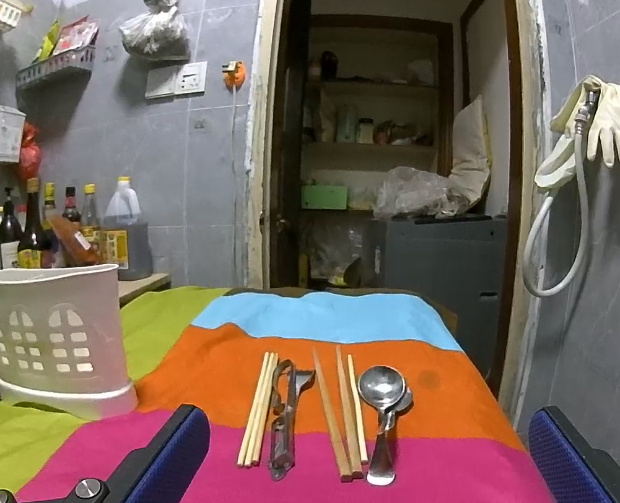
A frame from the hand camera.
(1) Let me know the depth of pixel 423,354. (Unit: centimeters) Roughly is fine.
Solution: 40
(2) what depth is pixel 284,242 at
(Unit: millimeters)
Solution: 1728
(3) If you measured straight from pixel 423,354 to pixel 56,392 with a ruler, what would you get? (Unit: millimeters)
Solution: 388
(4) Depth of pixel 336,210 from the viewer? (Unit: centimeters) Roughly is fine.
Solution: 207
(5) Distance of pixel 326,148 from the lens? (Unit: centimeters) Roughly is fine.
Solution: 218
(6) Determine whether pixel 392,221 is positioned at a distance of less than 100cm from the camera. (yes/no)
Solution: no
